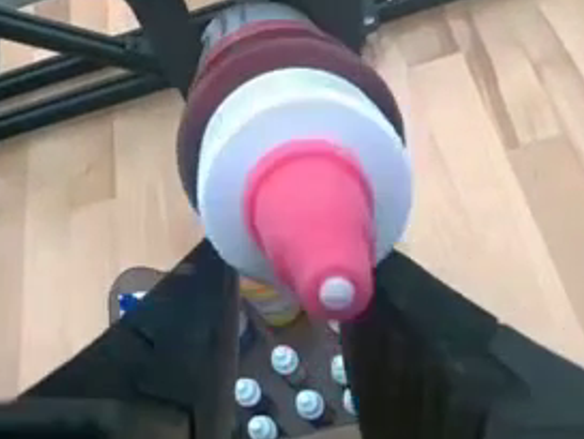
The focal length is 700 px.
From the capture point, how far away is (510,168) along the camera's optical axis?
55.6cm

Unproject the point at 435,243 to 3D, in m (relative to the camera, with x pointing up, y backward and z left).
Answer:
(-0.016, -0.541, -0.106)

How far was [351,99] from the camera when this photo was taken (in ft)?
0.282

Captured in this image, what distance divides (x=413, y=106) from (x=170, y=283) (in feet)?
1.766

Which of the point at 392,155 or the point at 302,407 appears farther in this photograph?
the point at 302,407

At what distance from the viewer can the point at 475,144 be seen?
0.571m

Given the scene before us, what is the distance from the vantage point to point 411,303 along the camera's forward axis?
0.278 ft

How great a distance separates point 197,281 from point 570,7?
610 millimetres

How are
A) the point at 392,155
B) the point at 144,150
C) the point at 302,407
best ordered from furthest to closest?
1. the point at 144,150
2. the point at 302,407
3. the point at 392,155

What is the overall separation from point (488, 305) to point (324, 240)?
460 mm

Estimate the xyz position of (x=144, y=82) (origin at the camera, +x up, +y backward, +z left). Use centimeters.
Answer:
(13.6, -66.7, 14.7)

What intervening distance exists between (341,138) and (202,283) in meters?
0.025

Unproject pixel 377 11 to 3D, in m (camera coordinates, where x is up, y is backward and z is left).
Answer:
(0.193, -0.640, -0.078)

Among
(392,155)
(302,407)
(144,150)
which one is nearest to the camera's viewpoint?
(392,155)

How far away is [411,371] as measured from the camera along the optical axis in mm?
80

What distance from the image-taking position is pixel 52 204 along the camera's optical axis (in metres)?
0.645

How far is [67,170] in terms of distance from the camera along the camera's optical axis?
0.660 metres

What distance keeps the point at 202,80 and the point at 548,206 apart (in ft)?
1.568

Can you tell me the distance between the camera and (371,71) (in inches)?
4.01

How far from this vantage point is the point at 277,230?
7.9 cm

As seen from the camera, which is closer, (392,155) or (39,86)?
(392,155)

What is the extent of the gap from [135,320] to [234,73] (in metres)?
0.040
